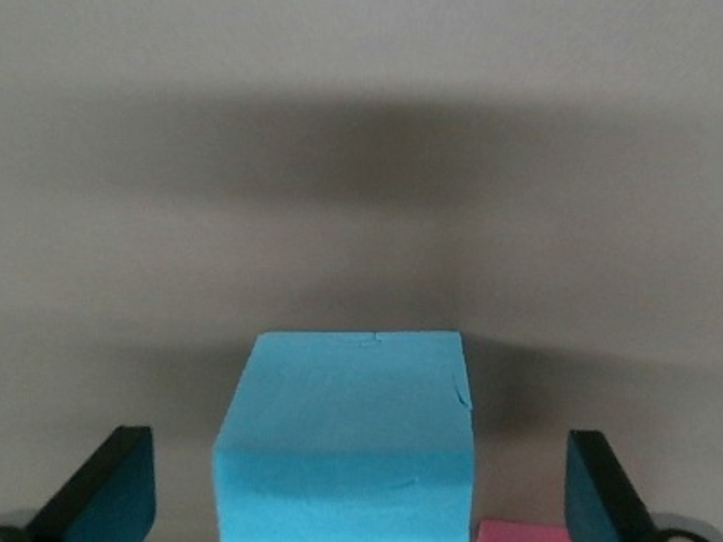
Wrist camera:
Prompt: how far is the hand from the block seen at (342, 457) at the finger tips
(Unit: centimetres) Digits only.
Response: 0.7

